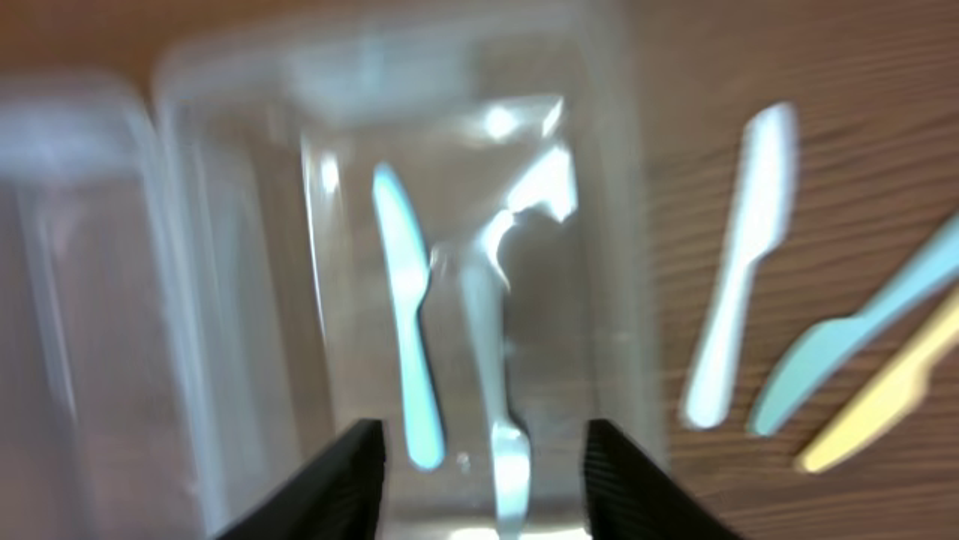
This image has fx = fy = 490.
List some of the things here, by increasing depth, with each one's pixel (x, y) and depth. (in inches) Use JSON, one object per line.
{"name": "yellow plastic knife", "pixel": [901, 386], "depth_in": 10.4}
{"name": "light blue plastic knife", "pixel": [826, 345], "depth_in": 10.6}
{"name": "white plastic knife", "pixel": [766, 182], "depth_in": 10.6}
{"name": "clear plastic container", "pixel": [504, 135], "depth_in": 11.4}
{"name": "white plastic knife", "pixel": [483, 290], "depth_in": 11.6}
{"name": "light blue plastic knife", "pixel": [406, 257], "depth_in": 11.7}
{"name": "clear plastic container", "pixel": [95, 443], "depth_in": 13.3}

